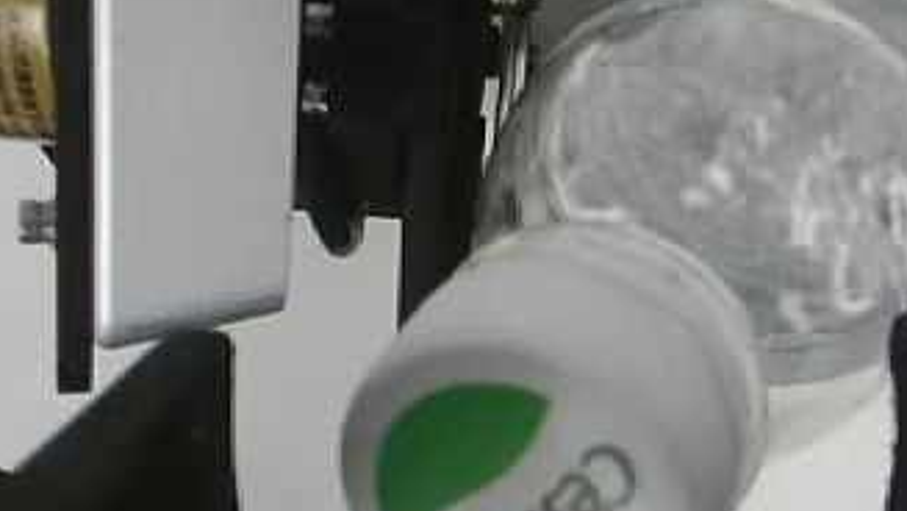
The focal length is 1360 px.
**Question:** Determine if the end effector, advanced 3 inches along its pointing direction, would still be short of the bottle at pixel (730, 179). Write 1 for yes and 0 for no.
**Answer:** 0

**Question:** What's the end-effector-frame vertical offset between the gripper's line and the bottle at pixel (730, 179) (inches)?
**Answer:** Looks like 0.4 inches up.

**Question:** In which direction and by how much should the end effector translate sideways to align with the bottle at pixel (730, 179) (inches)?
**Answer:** It's 0.7 inches right.

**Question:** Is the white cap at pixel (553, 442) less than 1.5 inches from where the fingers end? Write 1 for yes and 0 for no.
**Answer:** 1

